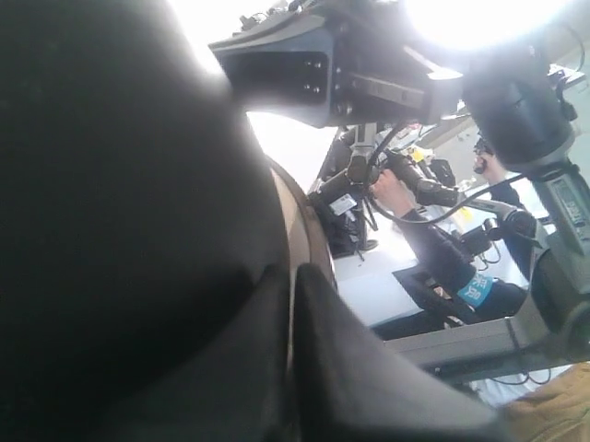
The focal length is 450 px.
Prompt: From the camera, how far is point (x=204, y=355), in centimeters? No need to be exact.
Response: 7 cm

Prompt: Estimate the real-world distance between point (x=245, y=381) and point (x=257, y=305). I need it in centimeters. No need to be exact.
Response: 3 cm

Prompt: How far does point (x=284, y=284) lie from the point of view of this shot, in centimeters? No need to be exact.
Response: 11 cm

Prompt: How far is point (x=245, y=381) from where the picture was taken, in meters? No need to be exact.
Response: 0.06 m

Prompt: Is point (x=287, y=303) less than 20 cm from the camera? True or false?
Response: True

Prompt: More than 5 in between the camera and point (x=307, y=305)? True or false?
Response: False

